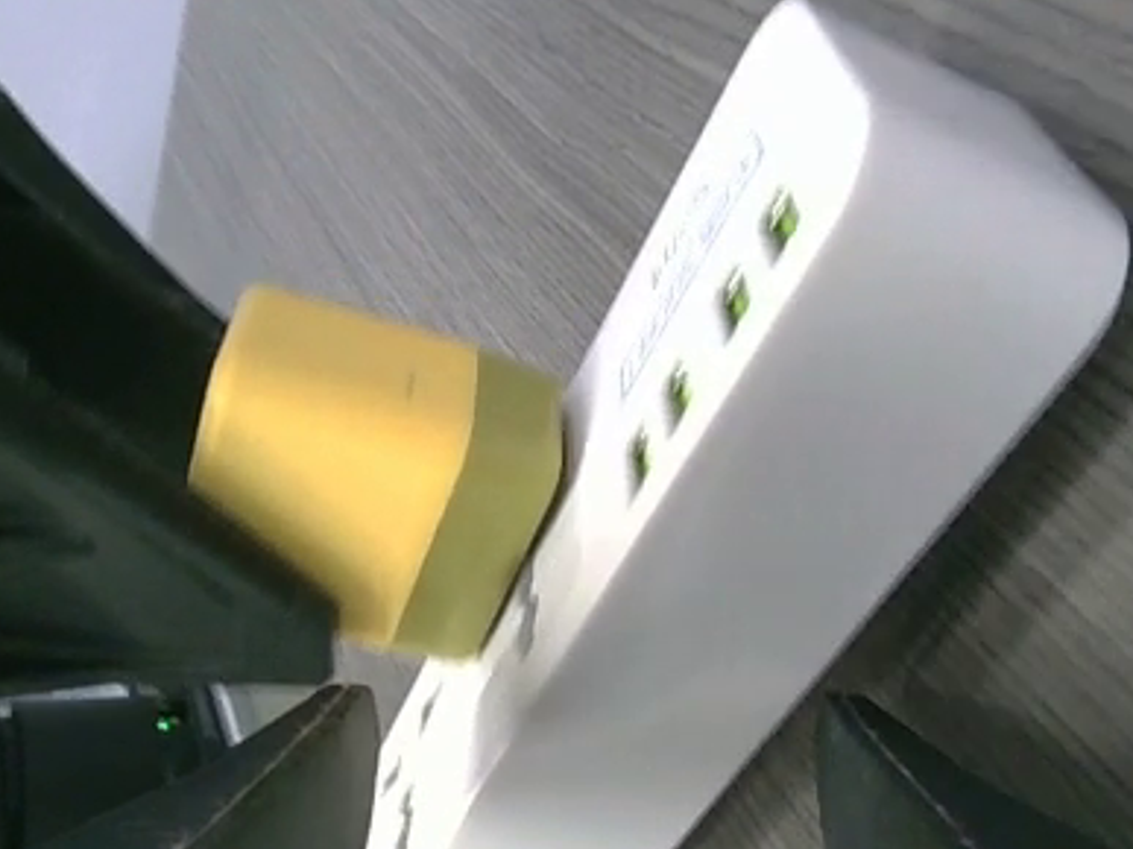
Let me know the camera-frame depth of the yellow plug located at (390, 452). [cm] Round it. 14
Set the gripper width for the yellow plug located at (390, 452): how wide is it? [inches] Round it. 2
